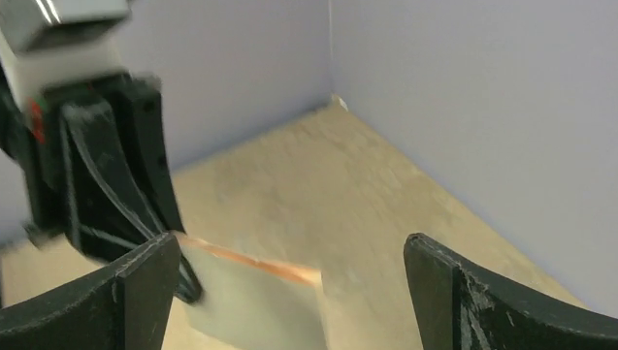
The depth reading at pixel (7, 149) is 23.4 cm.
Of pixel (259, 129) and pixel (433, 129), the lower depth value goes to pixel (433, 129).
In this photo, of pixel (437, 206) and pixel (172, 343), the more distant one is pixel (437, 206).
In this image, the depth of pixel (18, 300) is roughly 62.7 cm.
